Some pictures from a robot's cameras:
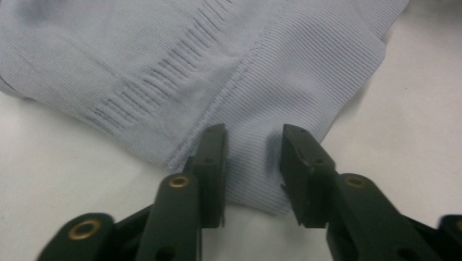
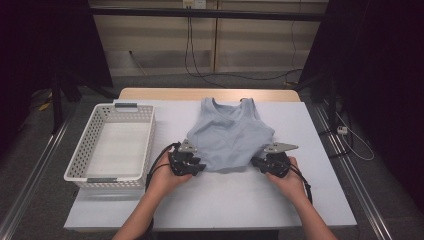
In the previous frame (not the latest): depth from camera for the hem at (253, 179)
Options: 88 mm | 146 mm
88 mm
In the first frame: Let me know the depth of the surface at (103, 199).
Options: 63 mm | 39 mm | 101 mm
101 mm
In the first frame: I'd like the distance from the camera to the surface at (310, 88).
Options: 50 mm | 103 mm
103 mm
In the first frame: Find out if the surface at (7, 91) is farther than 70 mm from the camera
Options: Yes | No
Yes
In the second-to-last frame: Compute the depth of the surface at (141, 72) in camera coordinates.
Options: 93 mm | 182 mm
93 mm
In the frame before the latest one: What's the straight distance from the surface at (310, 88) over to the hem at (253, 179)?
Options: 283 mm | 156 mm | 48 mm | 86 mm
48 mm
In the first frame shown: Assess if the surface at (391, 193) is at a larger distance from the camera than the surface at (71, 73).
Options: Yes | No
Yes
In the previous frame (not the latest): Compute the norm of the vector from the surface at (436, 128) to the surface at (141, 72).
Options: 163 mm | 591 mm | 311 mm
163 mm
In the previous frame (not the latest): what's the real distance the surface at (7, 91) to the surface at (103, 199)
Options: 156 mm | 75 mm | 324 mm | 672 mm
75 mm
